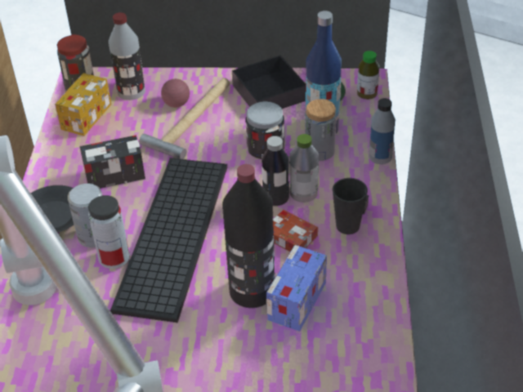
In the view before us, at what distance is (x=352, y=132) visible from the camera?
2.05 meters

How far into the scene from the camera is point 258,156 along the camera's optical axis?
198.4cm

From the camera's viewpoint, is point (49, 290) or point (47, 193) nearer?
point (49, 290)

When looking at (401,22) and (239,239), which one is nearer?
(239,239)

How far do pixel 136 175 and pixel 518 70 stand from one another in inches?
73.74

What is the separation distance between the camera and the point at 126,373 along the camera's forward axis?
1.50 metres

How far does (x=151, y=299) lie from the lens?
1.70m

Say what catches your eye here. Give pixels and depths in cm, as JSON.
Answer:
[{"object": "tray", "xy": [270, 83], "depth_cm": 218.8}, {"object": "cup", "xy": [349, 204], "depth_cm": 175.2}]

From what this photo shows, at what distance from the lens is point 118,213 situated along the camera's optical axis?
169.6 centimetres

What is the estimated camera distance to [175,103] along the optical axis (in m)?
2.10

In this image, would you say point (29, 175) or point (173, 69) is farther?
point (173, 69)

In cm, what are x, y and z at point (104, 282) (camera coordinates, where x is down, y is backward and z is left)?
(16.7, -175.1, 30.5)

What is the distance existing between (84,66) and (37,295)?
2.111 ft

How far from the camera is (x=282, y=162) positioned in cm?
181.5

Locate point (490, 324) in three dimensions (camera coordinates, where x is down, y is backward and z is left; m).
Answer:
(0.191, -1.343, -0.340)

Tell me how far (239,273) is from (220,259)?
158 millimetres

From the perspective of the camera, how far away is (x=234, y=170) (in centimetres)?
197.3

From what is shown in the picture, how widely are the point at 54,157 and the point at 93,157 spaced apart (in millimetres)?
163
